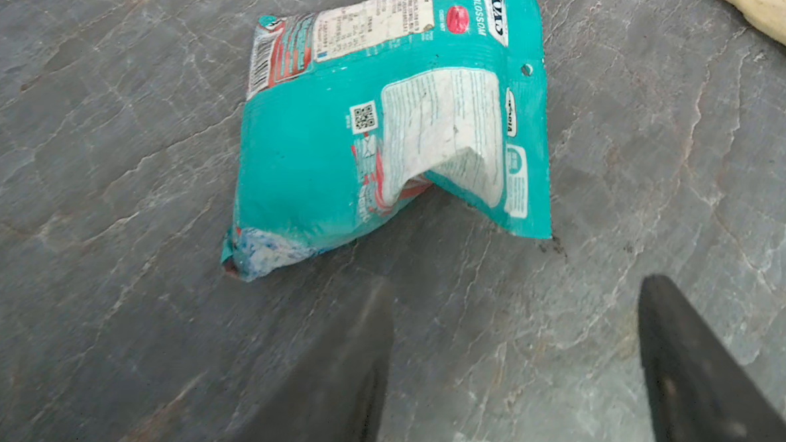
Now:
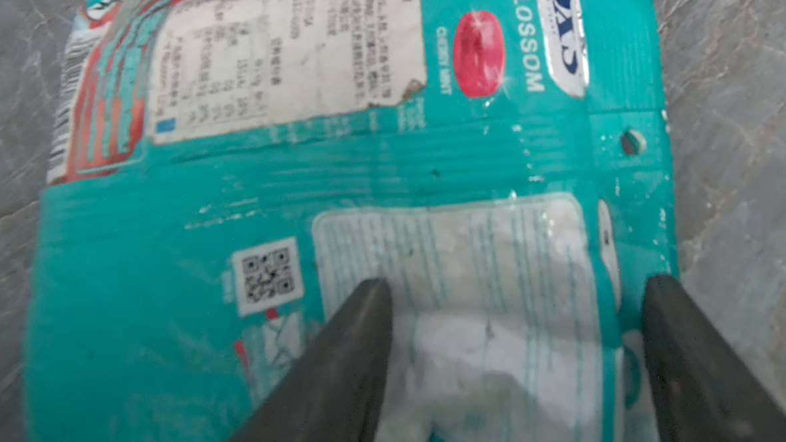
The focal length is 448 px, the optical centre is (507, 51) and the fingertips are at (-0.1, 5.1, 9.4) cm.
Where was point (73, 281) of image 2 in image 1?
[273, 127]
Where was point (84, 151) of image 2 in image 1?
[278, 73]
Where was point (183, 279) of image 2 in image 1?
[327, 118]
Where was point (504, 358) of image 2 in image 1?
[465, 140]
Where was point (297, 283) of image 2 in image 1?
[375, 122]
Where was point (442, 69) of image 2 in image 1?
[441, 23]
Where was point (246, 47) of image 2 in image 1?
[357, 20]
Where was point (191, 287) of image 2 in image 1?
[331, 121]
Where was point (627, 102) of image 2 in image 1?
[526, 54]
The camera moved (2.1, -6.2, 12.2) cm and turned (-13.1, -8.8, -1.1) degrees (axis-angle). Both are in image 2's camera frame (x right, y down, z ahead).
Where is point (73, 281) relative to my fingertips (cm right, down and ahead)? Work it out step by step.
In image 1: (273, 127)
Lens distortion: small
With the camera's turn undone = (273, 127) rotated by (13.1, 8.8, 1.1) degrees = (356, 19)
Shift in x = 356 − 73 = 283 px
Pixels from centre = 356 − 507 = -151 px
Depth = (focal length × move right − pixels from centre × move ahead) / shift = (448 × 2.1 − (-151) × 12.2) / 283 = (940.8 − (-1842.2)) / 283 = 2783 / 283 = 9.8 cm
Right of the camera ≈ -9.5 cm
Down from the camera ≈ 4.7 cm
From the fingertips = (right, down, depth) − fingertips = (-9.5, 4.7, 9.8) − (-0.1, 5.1, 9.4) = (-9.4, -0.4, 0.4) cm
Is that point where the fingertips would close? no
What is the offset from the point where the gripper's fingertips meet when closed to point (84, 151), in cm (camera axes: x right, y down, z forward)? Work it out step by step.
In image 1: (278, 73)
Lens distortion: small
With the camera's turn undone = (278, 73) rotated by (13.1, 8.8, 1.1) degrees = (357, -32)
Shift in x = 357 − 84 = 273 px
Pixels from centre = 357 − 507 = -150 px
Depth = (focal length × move right − pixels from centre × move ahead) / shift = (448 × 2.1 − (-150) × 12.2) / 273 = (940.8 − (-1830)) / 273 = 2770.8 / 273 = 10.1 cm
Right of the camera ≈ -9.6 cm
Down from the camera ≈ 2.1 cm
From the fingertips = (right, down, depth) − fingertips = (-9.6, 2.1, 10.1) − (-0.1, 5.1, 9.4) = (-9.5, -3.0, 0.7) cm
Is that point where the fingertips would close? no
